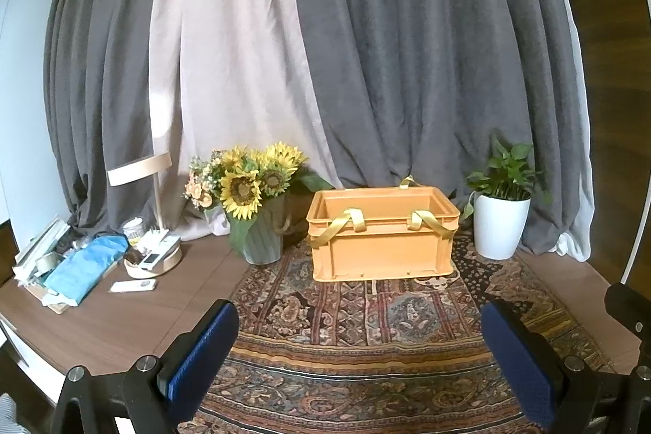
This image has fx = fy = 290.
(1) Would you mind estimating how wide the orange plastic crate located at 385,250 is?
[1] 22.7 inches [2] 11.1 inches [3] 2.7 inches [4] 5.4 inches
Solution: 2
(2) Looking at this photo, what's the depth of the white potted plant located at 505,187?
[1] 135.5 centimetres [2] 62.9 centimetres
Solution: 2
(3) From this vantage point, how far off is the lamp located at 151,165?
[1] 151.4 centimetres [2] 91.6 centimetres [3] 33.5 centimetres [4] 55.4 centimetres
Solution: 4
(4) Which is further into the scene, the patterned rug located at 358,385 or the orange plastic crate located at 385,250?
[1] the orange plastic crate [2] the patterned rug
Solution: 1
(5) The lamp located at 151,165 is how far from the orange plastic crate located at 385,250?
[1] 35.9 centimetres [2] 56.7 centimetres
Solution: 2
